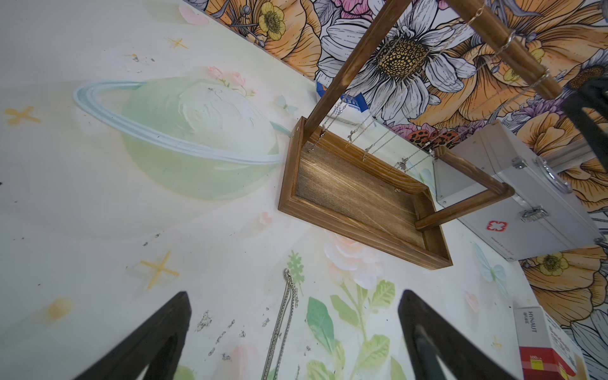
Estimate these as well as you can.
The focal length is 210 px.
How far to the left or right of where the gripper is pointing is the brown wooden jewelry display stand at (359, 198)?
Options: right: 0.108 metres | left: 0.108 metres
Answer:
right: 0.108 metres
how far away is the brown wooden jewelry display stand at (359, 198) from the camera in this shot
Options: 0.549 metres | 0.814 metres | 0.370 metres | 0.250 metres
Answer:
0.370 metres
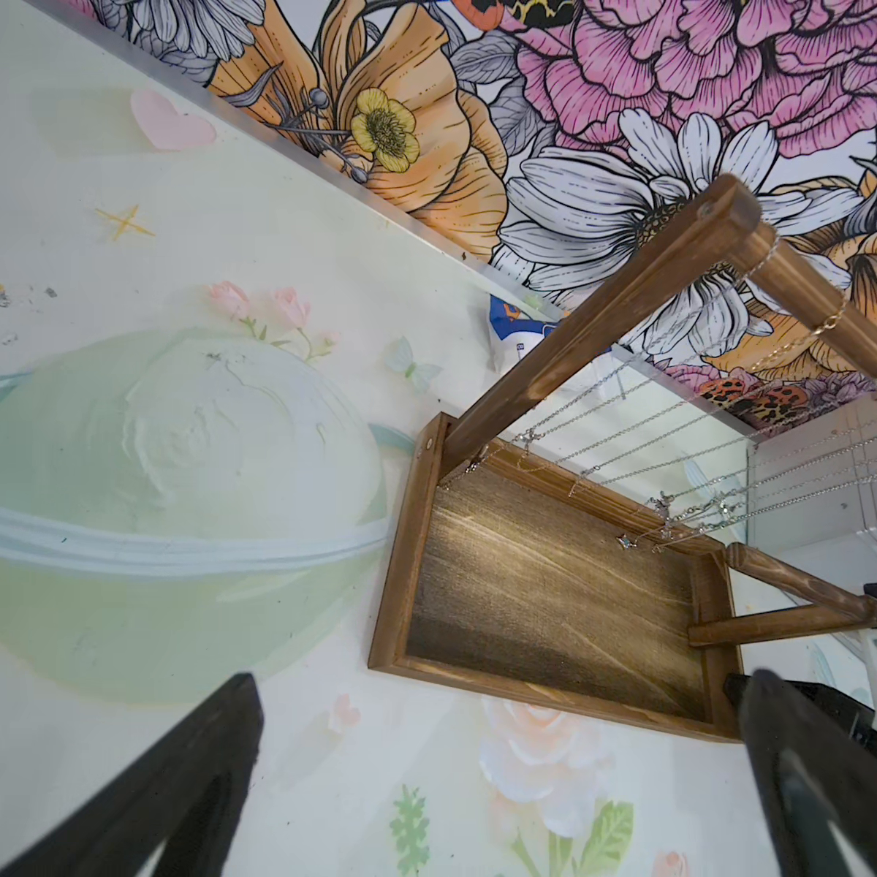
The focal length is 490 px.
How far to the left or right of where the gripper is pointing is the brown wooden jewelry display stand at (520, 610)?
Answer:
right: 0.009 metres
how far away is the brown wooden jewelry display stand from the camera in this shot
Options: 0.235 metres | 0.347 metres
Answer:
0.347 metres
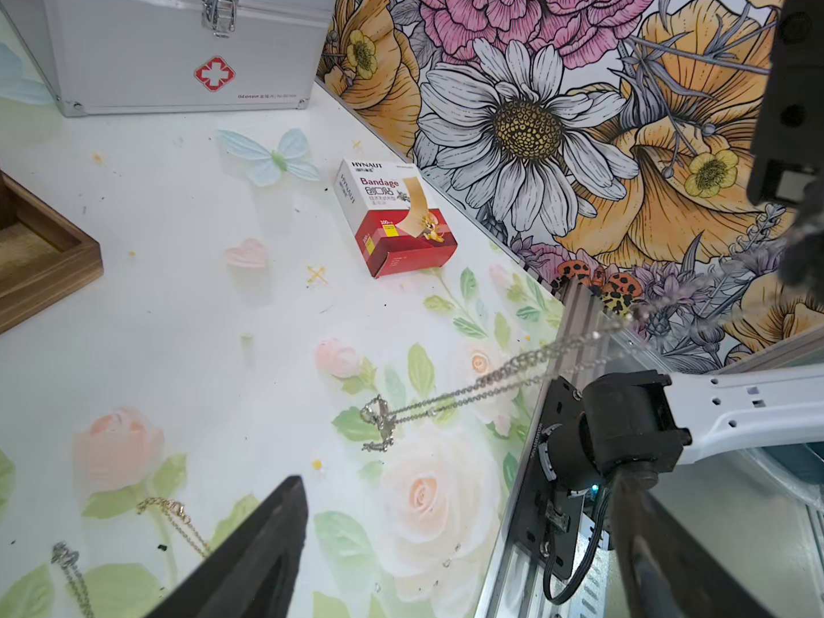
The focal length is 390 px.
How far to the left or right of where the gripper is pointing is the brown jewelry display stand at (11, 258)?
Options: right: 0.326 metres | left: 0.326 metres
Answer:
left: 0.326 metres
how far away is the brown jewelry display stand from the camera in this shot
Options: 0.277 metres | 0.496 metres
Answer:
0.277 metres
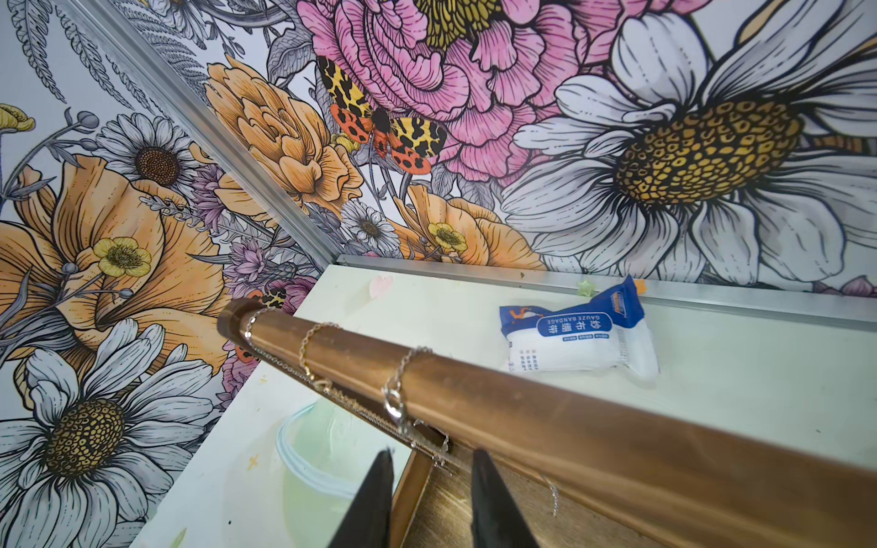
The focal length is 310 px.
How far to the left or right of where the gripper is pointing is the wooden rod at (699, 486)?
Options: right: 0.042 metres | left: 0.042 metres
Answer:
right: 0.042 metres
how far away is the wooden rod at (699, 486) from the camera in this shot
Options: 0.048 metres | 0.034 metres
Answer:
0.048 metres
